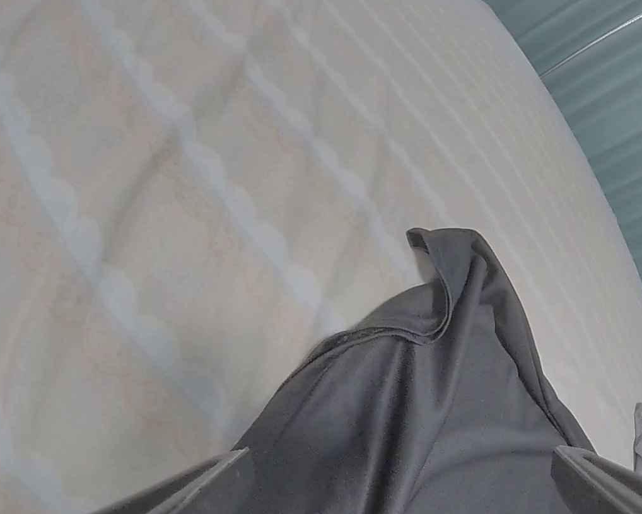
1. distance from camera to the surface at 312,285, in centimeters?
The camera is 18.7 cm from the surface at 312,285.
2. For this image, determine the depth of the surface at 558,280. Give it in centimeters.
The depth is 36.9 cm.
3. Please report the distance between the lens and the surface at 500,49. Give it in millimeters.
695 mm or so.
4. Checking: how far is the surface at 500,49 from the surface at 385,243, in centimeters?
That's roughly 81.9 cm.
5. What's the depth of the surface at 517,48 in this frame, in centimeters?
86.1 cm, roughly.
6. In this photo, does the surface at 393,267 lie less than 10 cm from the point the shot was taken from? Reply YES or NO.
NO.
